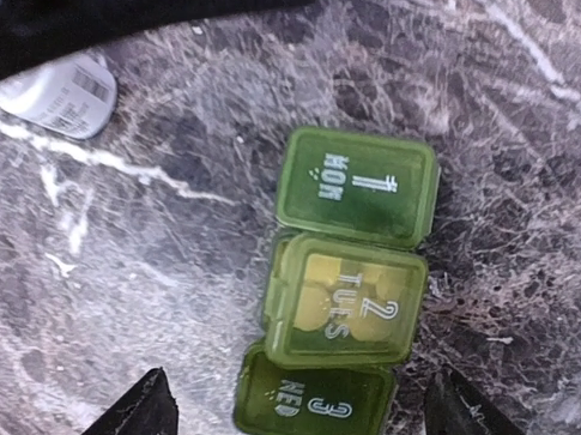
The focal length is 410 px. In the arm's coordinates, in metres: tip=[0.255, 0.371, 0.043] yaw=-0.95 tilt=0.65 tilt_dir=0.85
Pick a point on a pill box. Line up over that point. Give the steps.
Pill box: pixel (363, 188)
Where the gripper would land: (303, 389)
Offset right in the image ~ 0.015 m
Offset up in the image ~ 0.052 m
Image right, in the arm's axes = (cos(yaw), sin(yaw)) = (cos(-0.95), sin(-0.95)) = (0.582, -0.813)
Image up, in the arm's axes = (-sin(yaw), cos(yaw)) = (0.813, 0.582)
Move = offset right * image right + offset up * image up = 0.015 * (0.582, -0.813) + 0.052 * (0.813, 0.582) = (0.051, 0.018) m
Target = tip + move = (0.255, 0.371) + (0.051, 0.018) = (0.306, 0.389) m
Length of the move = sqrt(0.051**2 + 0.018**2) = 0.054 m
Lined up already (within 0.02 m)? 0.054 >= 0.02, so no
